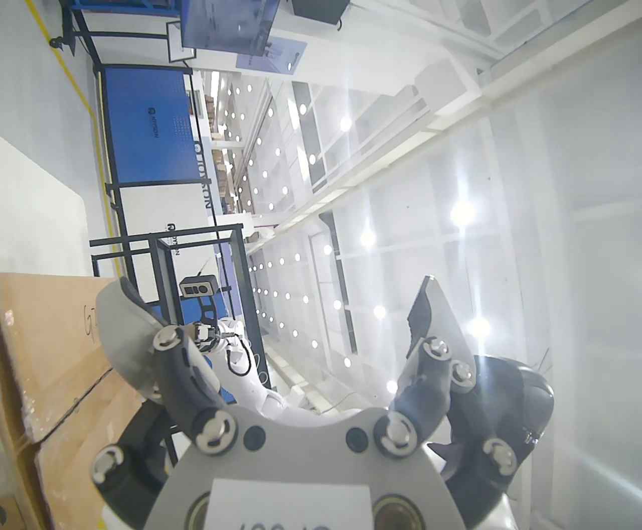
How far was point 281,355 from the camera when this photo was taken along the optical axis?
22.699 ft

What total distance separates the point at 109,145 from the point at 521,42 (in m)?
5.743

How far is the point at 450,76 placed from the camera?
11.311 ft

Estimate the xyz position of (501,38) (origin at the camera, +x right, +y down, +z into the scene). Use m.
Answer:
(2.908, -3.442, 3.164)

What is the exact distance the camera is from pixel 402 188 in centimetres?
477.7

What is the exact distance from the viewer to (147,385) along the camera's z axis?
0.261ft

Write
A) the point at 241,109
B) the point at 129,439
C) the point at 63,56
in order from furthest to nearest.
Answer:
1. the point at 241,109
2. the point at 63,56
3. the point at 129,439

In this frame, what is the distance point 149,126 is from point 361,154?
369.6 cm

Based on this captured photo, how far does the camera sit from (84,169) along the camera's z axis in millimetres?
2148

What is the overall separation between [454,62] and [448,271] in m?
3.339

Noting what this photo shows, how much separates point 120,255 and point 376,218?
4.749 metres

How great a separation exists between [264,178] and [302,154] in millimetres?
1289

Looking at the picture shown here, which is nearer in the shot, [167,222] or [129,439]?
[129,439]

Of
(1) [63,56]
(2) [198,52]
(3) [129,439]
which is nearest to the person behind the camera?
(3) [129,439]

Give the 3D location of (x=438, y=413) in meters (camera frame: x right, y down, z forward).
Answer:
(0.036, 0.039, 0.063)

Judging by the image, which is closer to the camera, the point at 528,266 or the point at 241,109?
the point at 528,266

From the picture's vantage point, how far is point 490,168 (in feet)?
13.444

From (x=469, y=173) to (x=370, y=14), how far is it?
9.902 feet

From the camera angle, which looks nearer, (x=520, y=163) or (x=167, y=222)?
(x=167, y=222)

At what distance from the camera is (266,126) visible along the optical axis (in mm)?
5726

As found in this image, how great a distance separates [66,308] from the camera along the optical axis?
9.12 inches

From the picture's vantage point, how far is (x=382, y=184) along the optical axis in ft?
16.494

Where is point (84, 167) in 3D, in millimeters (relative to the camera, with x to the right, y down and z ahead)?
(-2133, -974, 2158)
